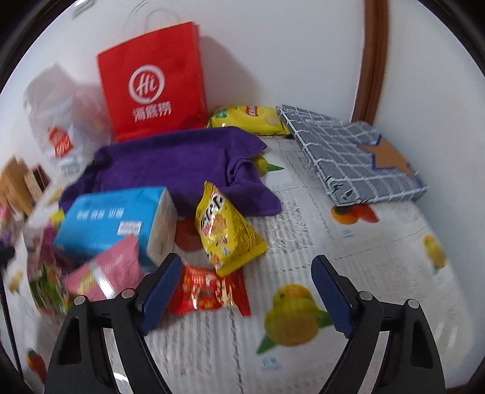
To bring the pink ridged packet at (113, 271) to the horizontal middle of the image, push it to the right.
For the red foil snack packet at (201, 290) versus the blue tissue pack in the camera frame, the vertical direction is down.
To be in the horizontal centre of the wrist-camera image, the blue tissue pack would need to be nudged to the right.
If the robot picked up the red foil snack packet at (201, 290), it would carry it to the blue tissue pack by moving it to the left in the frame.
